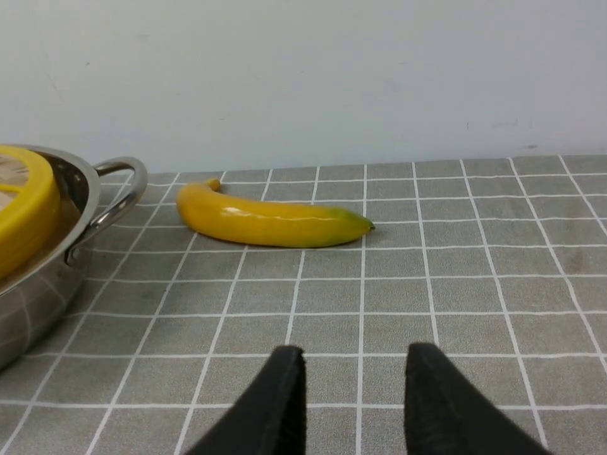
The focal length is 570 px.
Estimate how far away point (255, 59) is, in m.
0.537
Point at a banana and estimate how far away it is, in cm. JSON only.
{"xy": [269, 222], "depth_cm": 45.3}
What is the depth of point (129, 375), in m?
0.347
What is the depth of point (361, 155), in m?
0.592
